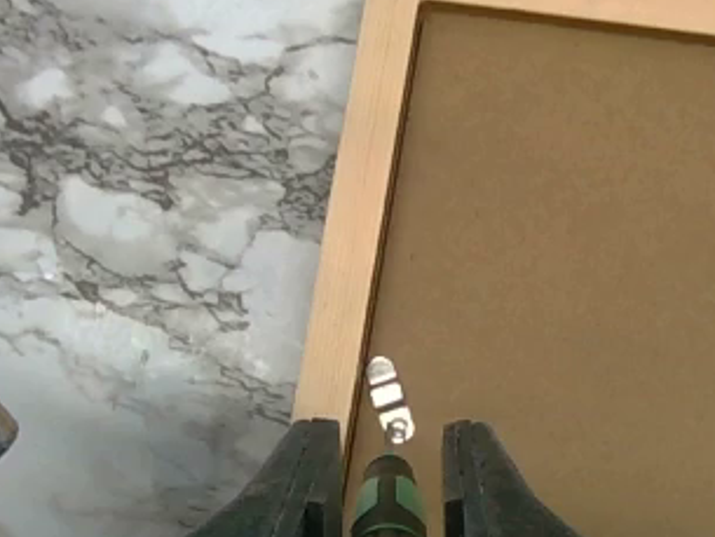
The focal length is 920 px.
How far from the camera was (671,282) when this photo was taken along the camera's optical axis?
0.240 metres

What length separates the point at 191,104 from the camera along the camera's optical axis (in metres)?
0.278

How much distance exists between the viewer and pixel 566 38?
259 mm

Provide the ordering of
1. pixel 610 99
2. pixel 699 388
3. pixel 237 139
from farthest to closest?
pixel 237 139
pixel 610 99
pixel 699 388

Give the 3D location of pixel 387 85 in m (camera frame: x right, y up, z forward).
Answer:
(0.009, 0.049, 0.254)

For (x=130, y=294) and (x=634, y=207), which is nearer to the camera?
(x=634, y=207)

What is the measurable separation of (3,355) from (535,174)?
15.9 centimetres

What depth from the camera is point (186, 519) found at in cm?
25.4

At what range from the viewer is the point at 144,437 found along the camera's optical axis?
26.0cm

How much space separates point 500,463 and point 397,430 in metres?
0.123

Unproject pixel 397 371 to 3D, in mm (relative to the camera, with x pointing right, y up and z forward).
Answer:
(11, -28, 244)

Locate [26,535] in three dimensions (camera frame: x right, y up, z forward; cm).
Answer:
(-9.1, -7.4, 25.8)

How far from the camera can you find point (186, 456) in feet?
0.843

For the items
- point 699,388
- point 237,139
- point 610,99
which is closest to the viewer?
point 699,388

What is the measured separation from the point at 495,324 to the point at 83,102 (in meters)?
0.139

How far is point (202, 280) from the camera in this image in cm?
26.7

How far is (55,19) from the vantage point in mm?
289

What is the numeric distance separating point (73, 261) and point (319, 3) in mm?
104

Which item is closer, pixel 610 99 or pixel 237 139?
pixel 610 99

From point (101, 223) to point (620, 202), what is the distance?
147 mm

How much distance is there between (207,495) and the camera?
0.834 ft

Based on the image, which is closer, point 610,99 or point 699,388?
point 699,388

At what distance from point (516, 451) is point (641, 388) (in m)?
0.037
